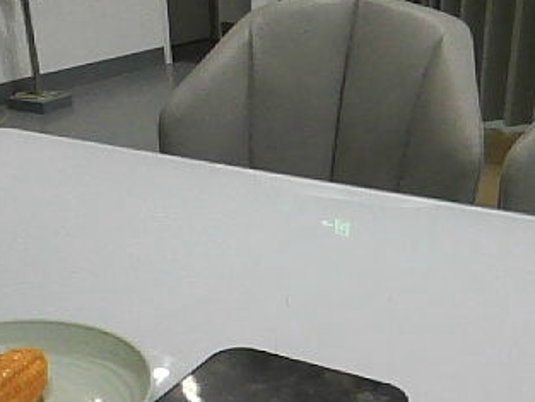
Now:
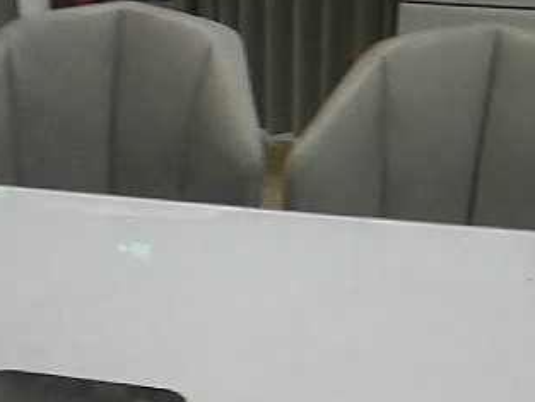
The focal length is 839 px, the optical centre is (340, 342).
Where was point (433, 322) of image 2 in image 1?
out of view
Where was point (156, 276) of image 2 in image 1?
[376, 267]
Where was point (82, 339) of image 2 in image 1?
[308, 323]
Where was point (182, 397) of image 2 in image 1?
[404, 394]
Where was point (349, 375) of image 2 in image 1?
out of view
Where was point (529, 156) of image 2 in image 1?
out of view
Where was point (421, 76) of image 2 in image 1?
out of view
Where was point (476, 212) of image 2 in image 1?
out of view
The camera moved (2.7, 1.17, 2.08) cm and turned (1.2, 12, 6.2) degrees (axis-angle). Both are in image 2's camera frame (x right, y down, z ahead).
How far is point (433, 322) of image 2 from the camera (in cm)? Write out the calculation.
Same point in image 1: out of view, so can't triangulate
Depth: about 67.2 cm
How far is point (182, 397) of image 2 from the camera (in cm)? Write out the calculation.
Same point in image 1: (404, 394)
Lens distortion: small
With the camera's turn undone = (404, 394) rotated by (-1.2, -12, -6.2) degrees = (234, 414)
Shift in x = 234 - 182 = 52 px
Pixels from centre = 234 - 340 = -106 px
Depth = (focal length * move right - pixels from centre * move ahead) / shift = (839 * 2.7 - (-106) * 2.08) / 52 = (2265.3 - (-220.48)) / 52 = 2485.78 / 52 = 47.8 cm
